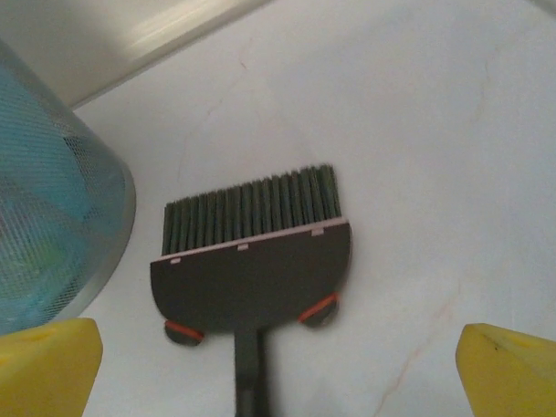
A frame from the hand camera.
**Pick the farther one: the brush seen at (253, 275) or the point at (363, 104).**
the point at (363, 104)

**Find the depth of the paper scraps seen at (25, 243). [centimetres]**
22.8 cm

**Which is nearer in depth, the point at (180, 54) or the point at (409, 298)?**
the point at (409, 298)

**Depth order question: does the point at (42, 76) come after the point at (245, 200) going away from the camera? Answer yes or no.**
yes

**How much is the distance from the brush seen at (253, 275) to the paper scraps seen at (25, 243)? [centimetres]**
14.9 cm

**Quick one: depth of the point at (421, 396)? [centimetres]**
20.0 cm

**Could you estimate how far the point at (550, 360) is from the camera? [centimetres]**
7.3 cm

